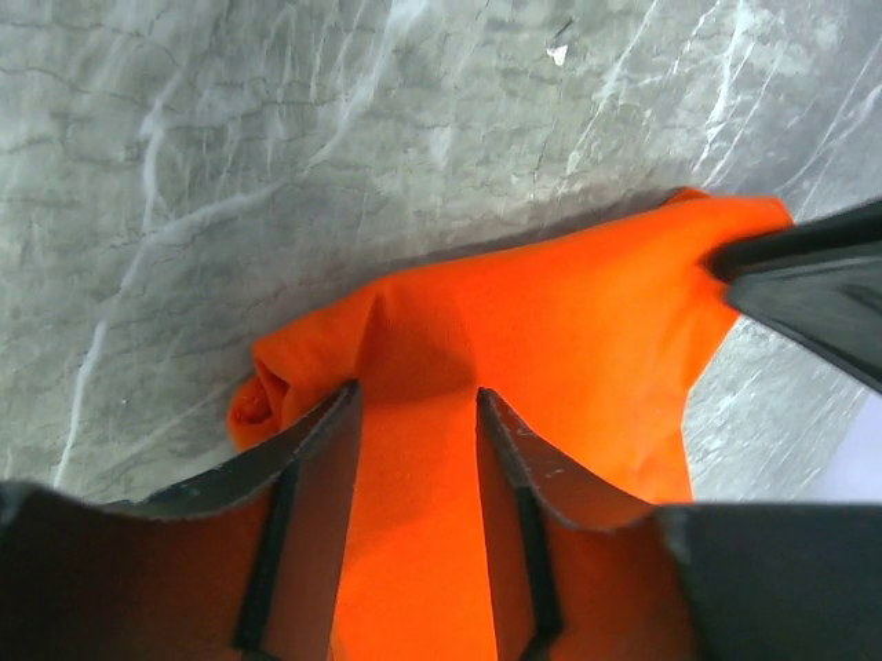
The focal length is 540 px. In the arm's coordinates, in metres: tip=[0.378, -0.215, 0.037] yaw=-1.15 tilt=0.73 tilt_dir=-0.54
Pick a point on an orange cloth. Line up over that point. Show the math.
Orange cloth: at (593, 327)
Where the gripper would land: (408, 390)
Offset right in the image: about 0.067 m
Offset up in the image: about 0.004 m
Image right, in the arm's axes = (cos(yaw), sin(yaw)) = (cos(-1.15), sin(-1.15)) = (0.408, -0.913)
Image up, in the arm's axes = (-sin(yaw), cos(yaw)) = (0.913, 0.408)
Move = offset right * image right + offset up * image up = 0.067 * (0.408, -0.913) + 0.004 * (0.913, 0.408) = (0.031, -0.060) m
New position = tip + move = (0.378, -0.215) + (0.031, -0.060) = (0.409, -0.275) m
Length of the move = sqrt(0.031^2 + (-0.060)^2) = 0.068 m
Lined up already (within 0.02 m)? 0.068 >= 0.02, so no
